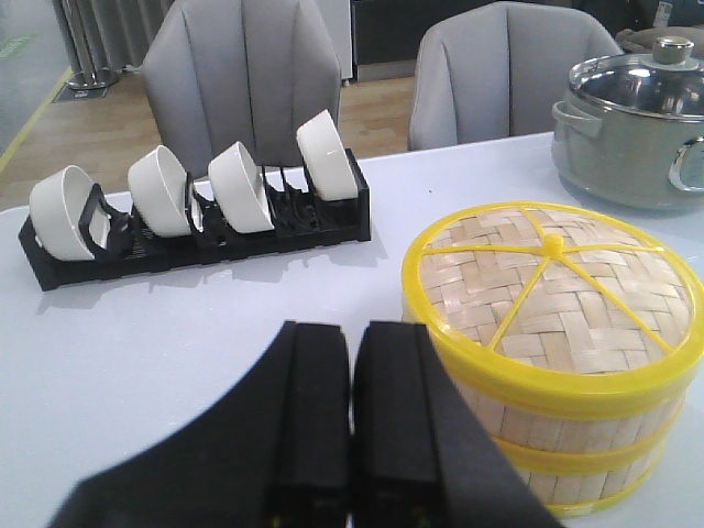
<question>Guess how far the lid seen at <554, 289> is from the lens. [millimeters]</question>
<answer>379</answer>
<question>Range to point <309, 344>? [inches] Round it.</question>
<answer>4</answer>
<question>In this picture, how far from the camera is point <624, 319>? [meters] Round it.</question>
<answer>0.36</answer>
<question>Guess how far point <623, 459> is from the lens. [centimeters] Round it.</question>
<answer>37</answer>
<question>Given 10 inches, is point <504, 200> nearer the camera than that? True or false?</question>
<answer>false</answer>
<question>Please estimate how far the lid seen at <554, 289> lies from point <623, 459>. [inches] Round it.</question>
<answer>5</answer>
